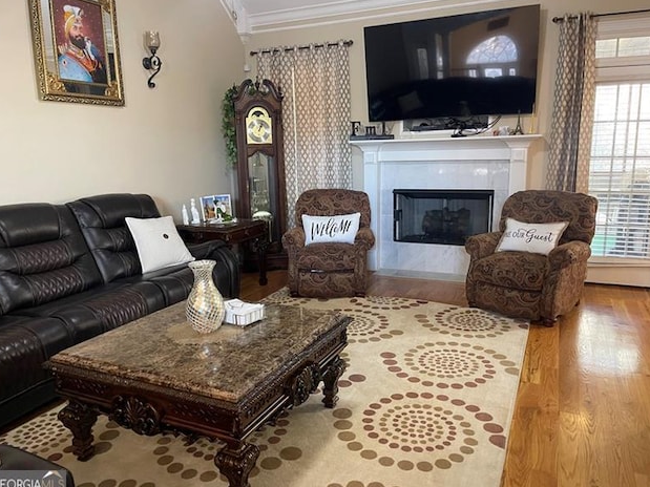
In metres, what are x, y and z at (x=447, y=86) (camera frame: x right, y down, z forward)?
(1.18, -1.50, 4.70)

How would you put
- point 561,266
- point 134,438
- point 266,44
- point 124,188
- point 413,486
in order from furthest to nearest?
point 266,44
point 124,188
point 561,266
point 134,438
point 413,486

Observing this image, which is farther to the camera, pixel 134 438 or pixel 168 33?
pixel 168 33

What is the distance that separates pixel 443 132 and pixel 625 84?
1.59 m

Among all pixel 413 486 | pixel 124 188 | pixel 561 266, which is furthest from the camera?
pixel 124 188

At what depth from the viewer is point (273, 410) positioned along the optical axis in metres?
1.92

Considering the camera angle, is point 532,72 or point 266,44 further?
point 266,44

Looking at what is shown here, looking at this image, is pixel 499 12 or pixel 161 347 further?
pixel 499 12

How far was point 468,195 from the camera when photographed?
4.99 m

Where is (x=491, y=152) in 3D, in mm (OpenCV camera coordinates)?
(1610, -876, 4733)

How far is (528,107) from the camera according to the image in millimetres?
4459

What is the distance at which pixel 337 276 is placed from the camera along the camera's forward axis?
167 inches

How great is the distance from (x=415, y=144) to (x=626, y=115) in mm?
1858

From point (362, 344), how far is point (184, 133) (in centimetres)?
280

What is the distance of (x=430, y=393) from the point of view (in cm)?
264

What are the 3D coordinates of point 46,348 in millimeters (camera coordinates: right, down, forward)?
(-1368, 519, 2420)

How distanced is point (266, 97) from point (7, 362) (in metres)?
3.55

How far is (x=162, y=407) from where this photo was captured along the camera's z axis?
1.82 metres

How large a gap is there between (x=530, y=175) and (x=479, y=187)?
1.59ft

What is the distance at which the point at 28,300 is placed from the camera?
2847 millimetres

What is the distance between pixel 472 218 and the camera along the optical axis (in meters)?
5.08

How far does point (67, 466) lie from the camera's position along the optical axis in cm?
209

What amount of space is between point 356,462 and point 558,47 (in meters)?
4.04
